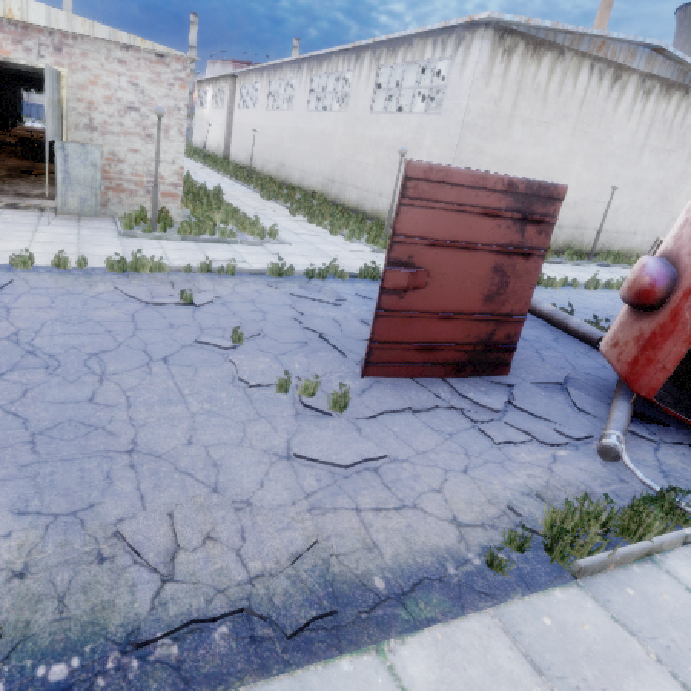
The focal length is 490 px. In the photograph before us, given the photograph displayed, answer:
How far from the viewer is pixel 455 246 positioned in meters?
6.91

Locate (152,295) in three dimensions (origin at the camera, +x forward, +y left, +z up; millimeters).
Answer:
(8973, 3662, 961)

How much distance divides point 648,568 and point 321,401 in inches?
145

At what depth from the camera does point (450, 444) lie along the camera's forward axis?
6.19 meters

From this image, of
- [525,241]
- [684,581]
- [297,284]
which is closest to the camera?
[684,581]

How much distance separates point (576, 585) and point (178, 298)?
747cm

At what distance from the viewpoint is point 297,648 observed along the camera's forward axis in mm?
3426

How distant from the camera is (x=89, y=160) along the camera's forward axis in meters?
13.0

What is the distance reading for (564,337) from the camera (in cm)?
1125

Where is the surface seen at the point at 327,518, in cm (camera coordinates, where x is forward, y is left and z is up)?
(460, 18, -155)

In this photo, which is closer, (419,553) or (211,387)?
(419,553)

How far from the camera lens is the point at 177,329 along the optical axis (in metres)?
7.78

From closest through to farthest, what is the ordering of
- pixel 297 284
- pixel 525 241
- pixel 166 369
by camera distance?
pixel 166 369 → pixel 525 241 → pixel 297 284

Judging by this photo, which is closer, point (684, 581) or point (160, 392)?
point (684, 581)

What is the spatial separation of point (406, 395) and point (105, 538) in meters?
4.32

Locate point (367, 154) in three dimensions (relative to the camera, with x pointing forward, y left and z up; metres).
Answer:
(23.65, -1.04, 9.44)

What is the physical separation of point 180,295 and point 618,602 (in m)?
7.50

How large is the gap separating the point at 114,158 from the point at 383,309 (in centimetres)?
1183

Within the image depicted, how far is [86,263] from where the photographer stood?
384 inches

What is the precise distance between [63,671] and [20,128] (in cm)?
5658

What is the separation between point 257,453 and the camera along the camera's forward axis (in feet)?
17.2

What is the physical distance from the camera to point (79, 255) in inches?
378

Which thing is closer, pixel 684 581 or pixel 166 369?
pixel 684 581
